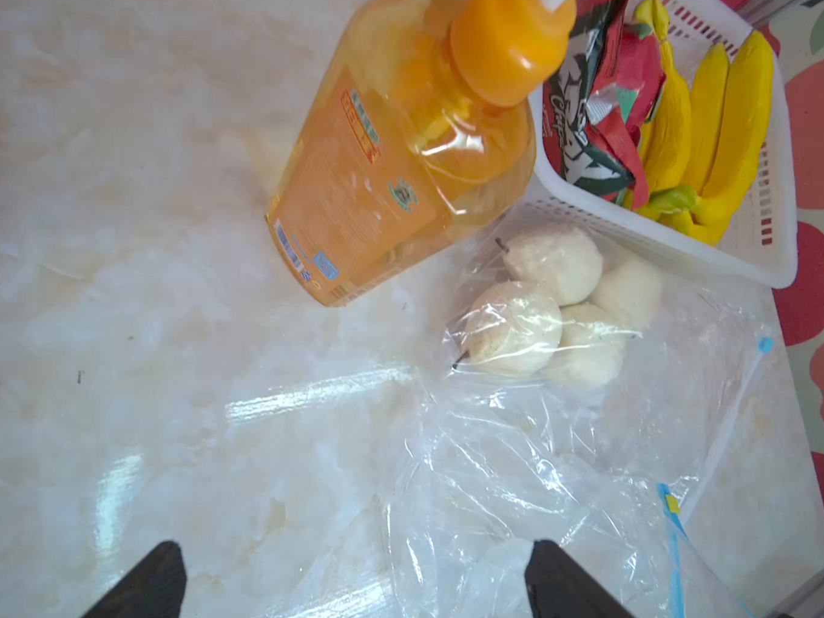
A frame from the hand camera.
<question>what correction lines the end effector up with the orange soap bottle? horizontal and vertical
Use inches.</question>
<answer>Right by 0.8 inches / up by 2.7 inches.</answer>
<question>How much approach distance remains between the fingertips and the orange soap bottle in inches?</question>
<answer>4.1 inches.</answer>
